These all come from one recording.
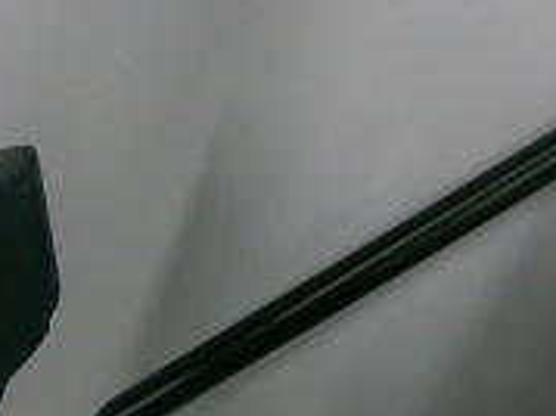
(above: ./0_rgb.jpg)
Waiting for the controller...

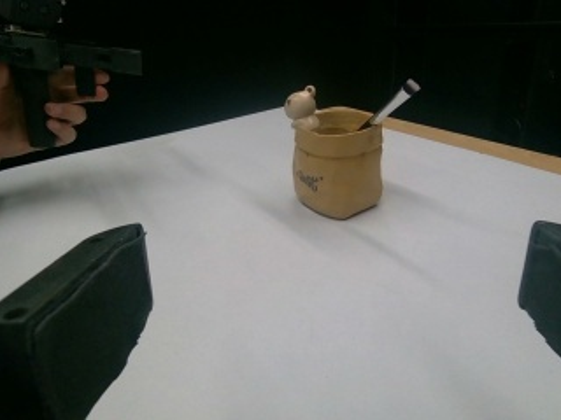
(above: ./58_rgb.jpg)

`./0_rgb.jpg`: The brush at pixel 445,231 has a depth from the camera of one hundred fifteen millimetres.
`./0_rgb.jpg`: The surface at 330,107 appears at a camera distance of one hundred nineteen millimetres.
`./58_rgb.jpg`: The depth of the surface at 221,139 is five hundred sixty-eight millimetres.
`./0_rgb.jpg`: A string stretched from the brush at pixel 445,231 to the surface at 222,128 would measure forty-four millimetres.
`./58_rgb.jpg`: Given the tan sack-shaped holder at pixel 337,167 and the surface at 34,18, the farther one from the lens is the surface at 34,18.
